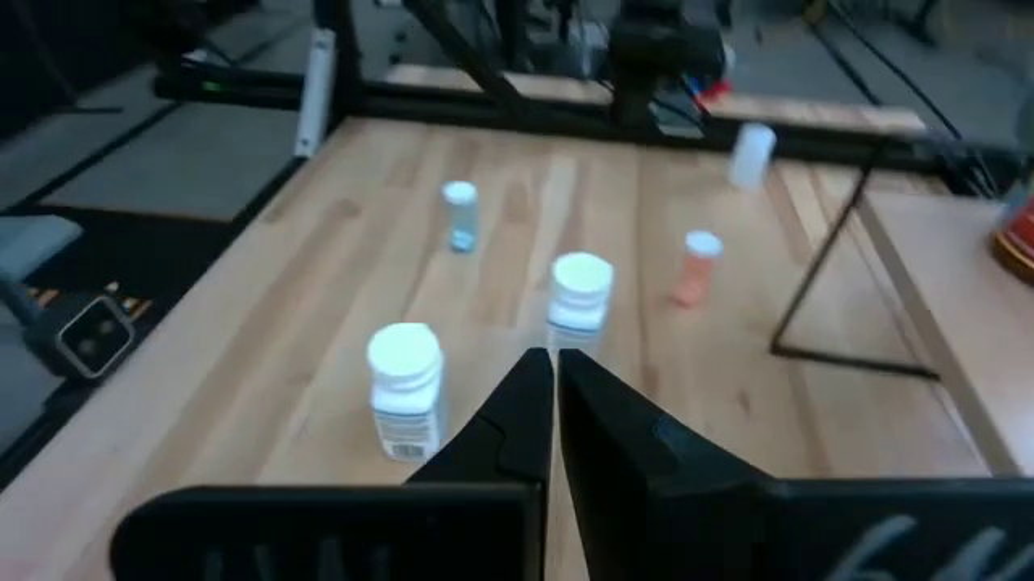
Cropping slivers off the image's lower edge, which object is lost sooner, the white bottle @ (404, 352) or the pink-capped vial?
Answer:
the white bottle
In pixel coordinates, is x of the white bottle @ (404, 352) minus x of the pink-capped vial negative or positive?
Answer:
negative
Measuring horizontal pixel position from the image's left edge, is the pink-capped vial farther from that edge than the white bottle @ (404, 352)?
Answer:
yes
